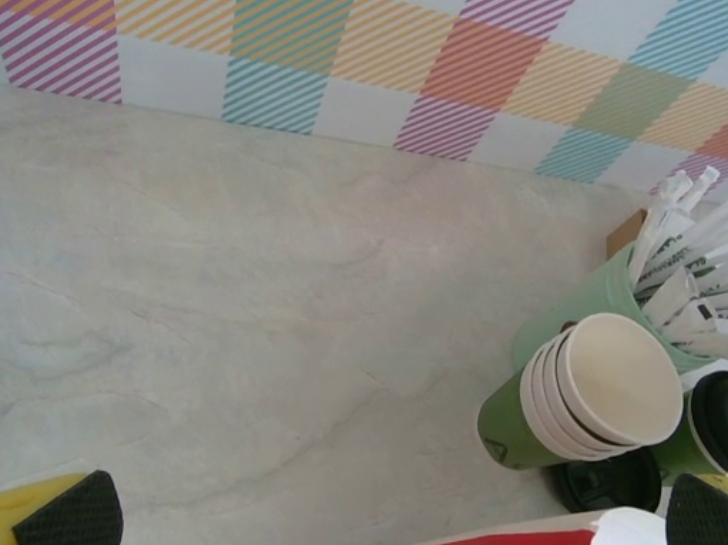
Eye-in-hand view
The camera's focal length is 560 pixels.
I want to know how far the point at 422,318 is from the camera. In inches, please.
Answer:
20.1 inches
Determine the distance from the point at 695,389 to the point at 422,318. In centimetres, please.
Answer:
23.3 centimetres
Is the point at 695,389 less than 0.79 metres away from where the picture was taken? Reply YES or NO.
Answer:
YES
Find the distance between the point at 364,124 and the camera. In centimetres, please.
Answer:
56.8 centimetres
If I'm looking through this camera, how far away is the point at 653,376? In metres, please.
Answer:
0.368 metres
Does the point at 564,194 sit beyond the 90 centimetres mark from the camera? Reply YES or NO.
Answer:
NO
